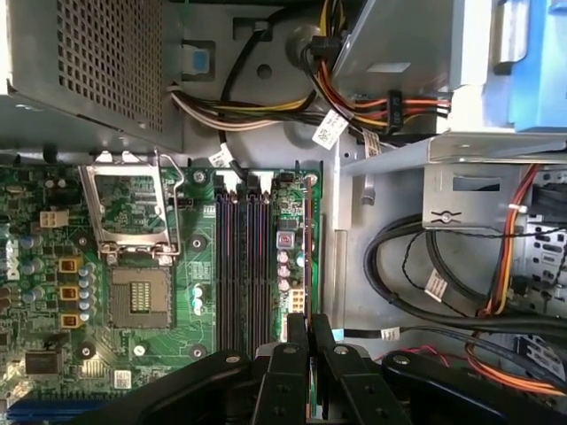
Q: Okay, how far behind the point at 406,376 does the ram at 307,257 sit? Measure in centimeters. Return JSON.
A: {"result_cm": 12.8}
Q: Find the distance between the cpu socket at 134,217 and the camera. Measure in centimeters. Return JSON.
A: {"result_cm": 22.9}
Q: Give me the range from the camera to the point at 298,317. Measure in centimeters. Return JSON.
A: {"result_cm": 15.3}
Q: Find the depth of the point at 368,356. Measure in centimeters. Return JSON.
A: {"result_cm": 11.4}
